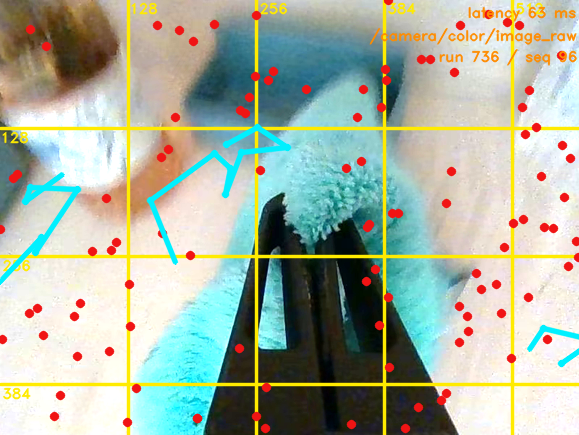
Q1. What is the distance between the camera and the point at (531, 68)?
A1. approximately 23.7cm

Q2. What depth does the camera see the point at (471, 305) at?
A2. approximately 21.4cm

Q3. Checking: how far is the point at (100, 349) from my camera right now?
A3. approximately 22.4cm

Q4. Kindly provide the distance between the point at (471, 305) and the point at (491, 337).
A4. approximately 1.6cm

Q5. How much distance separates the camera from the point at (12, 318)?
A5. approximately 23.9cm

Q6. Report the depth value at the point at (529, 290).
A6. approximately 21.4cm

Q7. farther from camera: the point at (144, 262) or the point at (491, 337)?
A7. the point at (144, 262)

